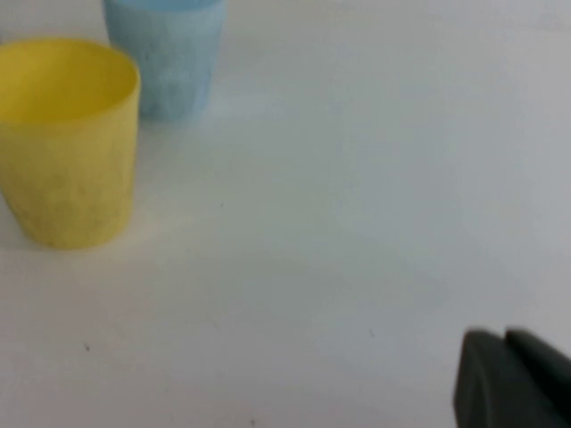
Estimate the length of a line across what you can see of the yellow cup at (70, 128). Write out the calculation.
Actual size ≈ 10.7 cm
Edges: (70, 38), (70, 249)
Size in pixels = 249 − 38 = 211 px
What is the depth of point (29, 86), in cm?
27.5
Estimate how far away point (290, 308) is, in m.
0.284
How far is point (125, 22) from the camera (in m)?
0.313
